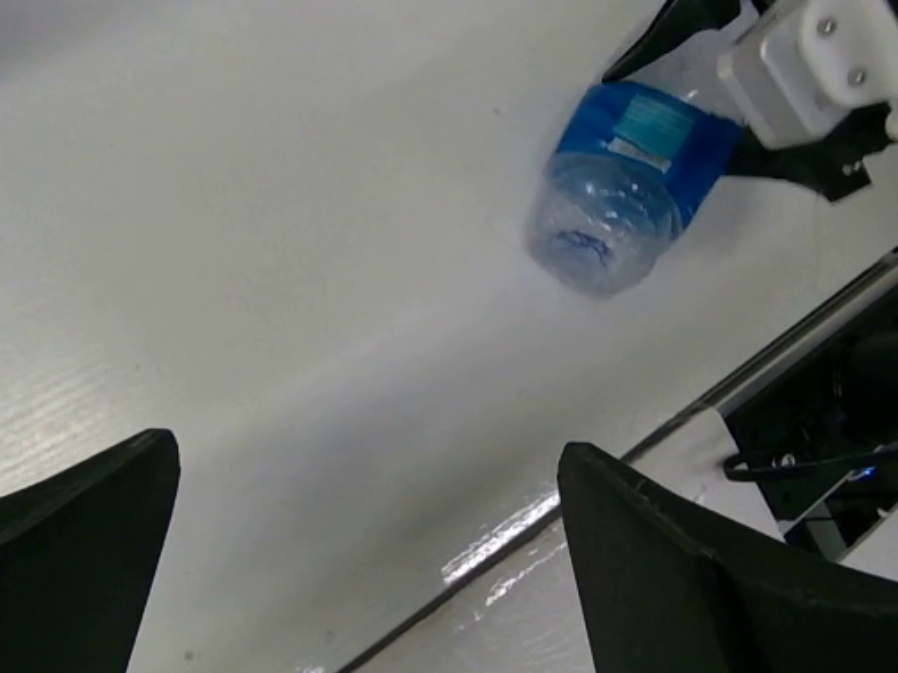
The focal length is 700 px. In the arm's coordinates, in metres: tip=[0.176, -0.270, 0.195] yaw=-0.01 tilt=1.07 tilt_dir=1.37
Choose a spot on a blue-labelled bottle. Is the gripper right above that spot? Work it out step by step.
Blue-labelled bottle: pixel (645, 149)
Spot straight below the gripper: (250, 468)
Offset right in the picture: about 0.182 m
Offset up in the picture: about 0.161 m
Picture right, in the arm's axes = (cos(yaw), sin(yaw)) = (cos(-0.01), sin(-0.01)) = (1.000, -0.010)
Picture up, in the arm's axes = (-sin(yaw), cos(yaw)) = (0.010, 1.000)
Move = offset right * picture right + offset up * picture up = 0.182 * (1.000, -0.010) + 0.161 * (0.010, 1.000) = (0.184, 0.159) m
New position = tip + move = (0.176, -0.270) + (0.184, 0.159) = (0.360, -0.111) m
Distance to move = sqrt(0.184^2 + 0.159^2) = 0.243 m
Lined up (within 0.02 m)? 0.243 >= 0.02, so no
